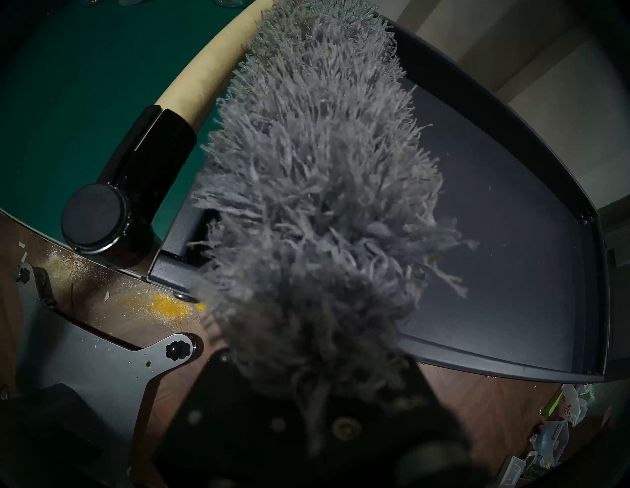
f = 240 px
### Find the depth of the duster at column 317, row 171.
Maybe 7.6 cm.

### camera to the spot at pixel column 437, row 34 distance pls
109.8 cm from the camera.

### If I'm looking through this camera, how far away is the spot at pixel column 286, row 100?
Depth: 8.6 cm.

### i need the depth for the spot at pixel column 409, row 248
The depth is 7.4 cm.

